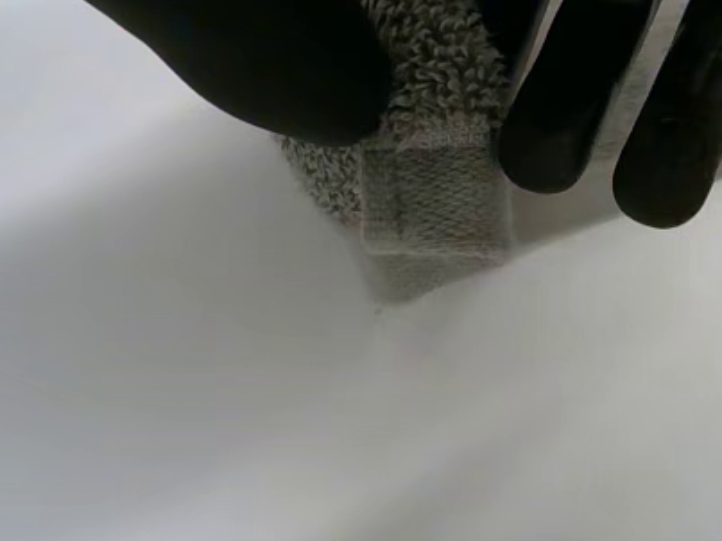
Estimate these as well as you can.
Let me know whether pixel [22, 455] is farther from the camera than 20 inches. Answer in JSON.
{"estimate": false}
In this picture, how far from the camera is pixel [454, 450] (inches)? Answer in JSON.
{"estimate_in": 11.8}
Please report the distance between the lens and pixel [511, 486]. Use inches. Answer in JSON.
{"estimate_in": 12.0}
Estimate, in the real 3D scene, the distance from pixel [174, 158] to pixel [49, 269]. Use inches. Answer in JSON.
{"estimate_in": 2.5}
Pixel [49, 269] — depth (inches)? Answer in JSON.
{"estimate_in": 11.1}
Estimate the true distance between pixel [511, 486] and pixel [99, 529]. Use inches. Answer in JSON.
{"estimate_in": 6.4}
